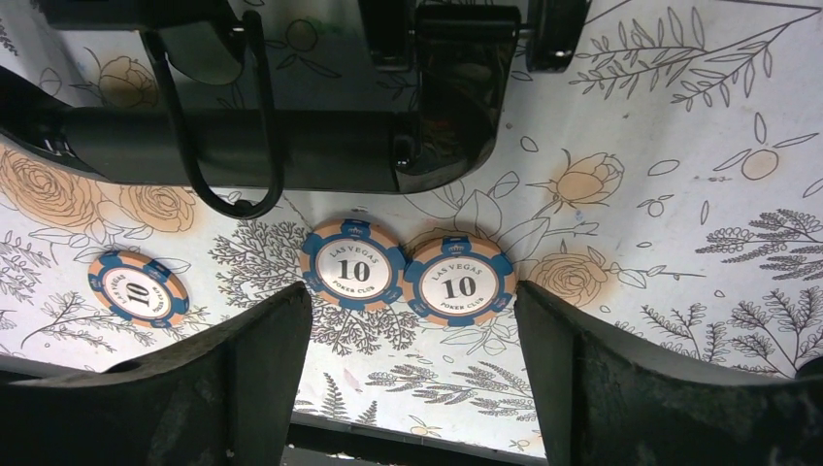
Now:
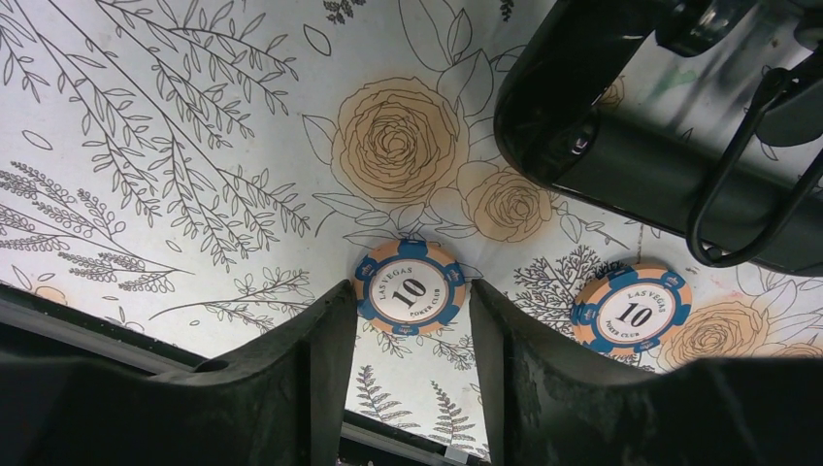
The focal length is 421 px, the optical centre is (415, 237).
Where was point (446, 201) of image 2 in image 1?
[111, 212]
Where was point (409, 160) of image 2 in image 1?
[60, 189]
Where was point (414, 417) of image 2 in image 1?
hidden
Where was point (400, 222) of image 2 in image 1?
[98, 238]
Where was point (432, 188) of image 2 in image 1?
[93, 205]
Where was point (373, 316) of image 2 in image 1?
[129, 317]
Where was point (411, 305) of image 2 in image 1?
[147, 303]
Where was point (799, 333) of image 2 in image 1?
[539, 244]
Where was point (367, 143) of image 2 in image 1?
[24, 186]
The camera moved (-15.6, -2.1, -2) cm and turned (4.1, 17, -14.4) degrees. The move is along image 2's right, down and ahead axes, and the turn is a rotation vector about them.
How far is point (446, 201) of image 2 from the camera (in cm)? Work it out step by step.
Same point in image 1: (111, 212)
Lens distortion: small
Without the rotation = (111, 212) rotated by (-4.1, -17, 14.4) degrees = (-114, 121)
Disparity in x = -114 - 446 = -560 px
Pixels from centre = -114 - 415 = -529 px
Depth = (focal length * move right - pixels from centre * move ahead) / disparity = (421 * (-15.6) - (-529) * (-2)) / (-560) = (-6567.6 - 1058) / (-560) = -7625.6 / (-560) = 13.6 cm
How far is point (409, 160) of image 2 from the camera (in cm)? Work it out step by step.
Same point in image 1: (60, 189)
Lens distortion: small
Without the rotation = (60, 189) rotated by (-4.1, -17, 14.4) degrees = (-191, 68)
Disparity in x = -191 - 409 = -600 px
Pixels from centre = -191 - 415 = -606 px
Depth = (focal length * move right - pixels from centre * move ahead) / disparity = (421 * (-15.6) - (-606) * (-2)) / (-600) = (-6567.6 - 1212) / (-600) = -7779.6 / (-600) = 13.0 cm
